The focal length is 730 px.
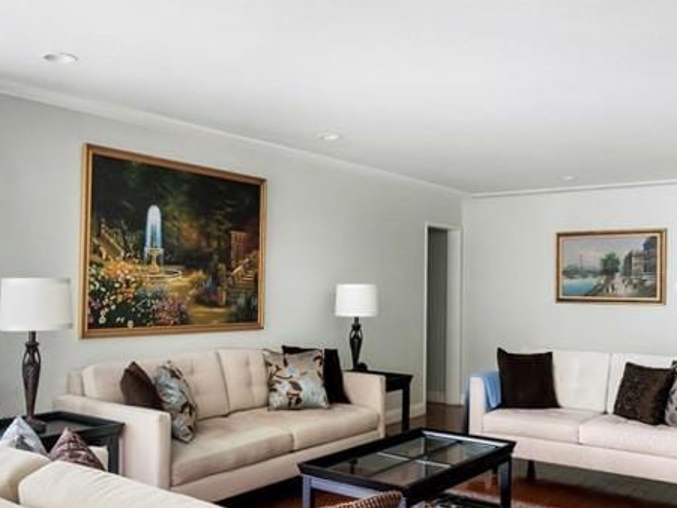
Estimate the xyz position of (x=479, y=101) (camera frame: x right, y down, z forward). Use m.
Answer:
(0.76, -0.82, 4.25)

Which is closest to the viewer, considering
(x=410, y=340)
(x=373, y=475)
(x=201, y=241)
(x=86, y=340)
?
(x=373, y=475)

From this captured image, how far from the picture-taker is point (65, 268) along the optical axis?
13.5ft

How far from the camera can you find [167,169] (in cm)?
477

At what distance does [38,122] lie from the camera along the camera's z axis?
406 centimetres

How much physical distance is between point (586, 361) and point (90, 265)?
3475mm

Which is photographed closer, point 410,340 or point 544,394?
point 544,394

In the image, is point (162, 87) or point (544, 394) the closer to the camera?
point (162, 87)

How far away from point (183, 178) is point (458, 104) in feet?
5.94

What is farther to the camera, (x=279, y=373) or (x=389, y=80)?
(x=279, y=373)

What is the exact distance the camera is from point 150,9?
112 inches

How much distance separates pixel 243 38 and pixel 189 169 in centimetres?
185

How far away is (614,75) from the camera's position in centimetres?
380

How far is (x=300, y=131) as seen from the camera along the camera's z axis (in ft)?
16.5

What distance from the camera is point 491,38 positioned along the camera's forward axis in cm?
323

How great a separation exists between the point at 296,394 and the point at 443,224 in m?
3.43

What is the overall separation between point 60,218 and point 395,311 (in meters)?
3.61

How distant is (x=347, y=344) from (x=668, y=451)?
2765 mm

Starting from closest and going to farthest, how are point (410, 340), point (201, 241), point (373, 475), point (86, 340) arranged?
point (373, 475)
point (86, 340)
point (201, 241)
point (410, 340)

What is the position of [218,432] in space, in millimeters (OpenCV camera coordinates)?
(-695, 1025, 4084)

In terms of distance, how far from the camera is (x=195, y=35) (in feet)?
10.3

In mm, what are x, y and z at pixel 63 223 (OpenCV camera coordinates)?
(-1583, -172, 4138)

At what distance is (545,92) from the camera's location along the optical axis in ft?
13.4
